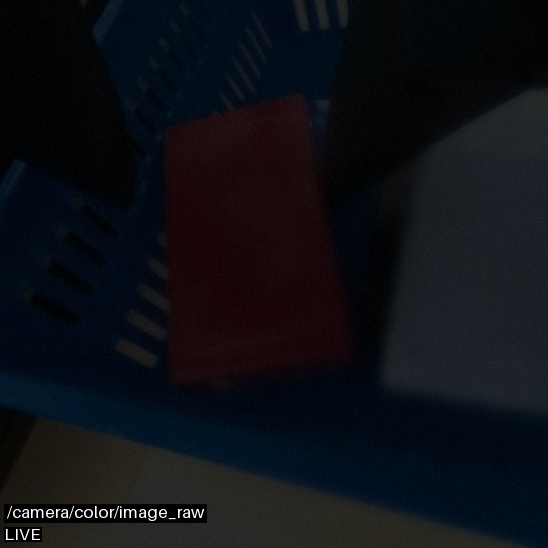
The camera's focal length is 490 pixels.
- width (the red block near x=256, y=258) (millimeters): 35
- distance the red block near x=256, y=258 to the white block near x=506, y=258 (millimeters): 49
